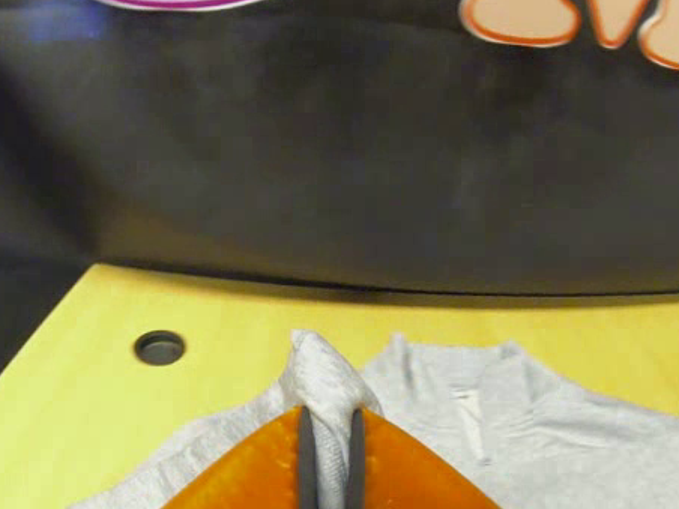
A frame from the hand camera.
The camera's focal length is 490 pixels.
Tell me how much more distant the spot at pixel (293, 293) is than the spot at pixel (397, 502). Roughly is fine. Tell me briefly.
About 18 inches.
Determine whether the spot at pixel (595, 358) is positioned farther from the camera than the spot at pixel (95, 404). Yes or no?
Yes
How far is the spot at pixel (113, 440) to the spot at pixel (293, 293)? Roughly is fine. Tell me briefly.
Somewhere around 11 inches.
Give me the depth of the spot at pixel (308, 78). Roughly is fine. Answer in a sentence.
That's 15 inches.
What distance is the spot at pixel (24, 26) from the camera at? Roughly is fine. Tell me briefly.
13 inches, roughly.
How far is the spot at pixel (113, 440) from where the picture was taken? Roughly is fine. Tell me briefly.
Approximately 13 inches.
